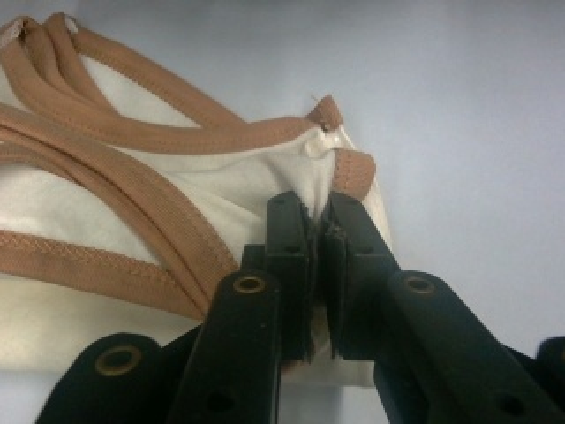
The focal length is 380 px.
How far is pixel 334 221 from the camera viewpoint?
0.310 ft

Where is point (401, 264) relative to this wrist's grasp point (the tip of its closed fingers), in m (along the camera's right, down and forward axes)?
(0.031, 0.009, 0.011)

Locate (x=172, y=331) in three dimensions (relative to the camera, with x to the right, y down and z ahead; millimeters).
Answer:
(-29, 31, 100)

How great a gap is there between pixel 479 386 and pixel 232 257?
0.224 feet

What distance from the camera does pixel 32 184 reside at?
116mm

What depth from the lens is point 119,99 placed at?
0.493 ft

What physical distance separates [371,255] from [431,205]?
6.2cm

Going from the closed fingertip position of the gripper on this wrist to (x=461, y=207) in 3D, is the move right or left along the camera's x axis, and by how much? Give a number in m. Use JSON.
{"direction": "right", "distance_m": 0.052}

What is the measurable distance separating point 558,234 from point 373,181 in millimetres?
62

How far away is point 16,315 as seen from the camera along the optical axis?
0.333ft

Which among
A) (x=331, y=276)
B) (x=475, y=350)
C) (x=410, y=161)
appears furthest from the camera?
(x=410, y=161)

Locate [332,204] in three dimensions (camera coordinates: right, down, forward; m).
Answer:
(0.013, -0.002, 0.100)

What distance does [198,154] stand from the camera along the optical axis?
13.5 cm

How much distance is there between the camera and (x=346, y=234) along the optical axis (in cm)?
8.5

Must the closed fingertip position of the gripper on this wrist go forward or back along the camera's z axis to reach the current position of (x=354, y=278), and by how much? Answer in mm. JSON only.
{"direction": "back", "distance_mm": 37}

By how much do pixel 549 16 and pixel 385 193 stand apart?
0.321 ft

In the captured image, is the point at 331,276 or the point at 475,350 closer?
the point at 475,350

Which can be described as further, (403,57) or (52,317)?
(403,57)

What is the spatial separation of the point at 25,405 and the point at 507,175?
6.66 inches

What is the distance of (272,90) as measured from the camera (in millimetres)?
146

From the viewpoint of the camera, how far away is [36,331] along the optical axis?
99 millimetres

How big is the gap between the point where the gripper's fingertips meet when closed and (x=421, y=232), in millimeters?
41

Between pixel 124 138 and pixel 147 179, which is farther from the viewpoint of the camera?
pixel 124 138

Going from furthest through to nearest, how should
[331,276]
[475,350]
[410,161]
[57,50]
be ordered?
1. [57,50]
2. [410,161]
3. [331,276]
4. [475,350]

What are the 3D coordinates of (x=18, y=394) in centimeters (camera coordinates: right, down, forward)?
(-8.1, 5.6, 11.4)

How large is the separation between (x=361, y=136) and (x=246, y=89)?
1.87 inches

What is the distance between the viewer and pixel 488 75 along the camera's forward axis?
142mm
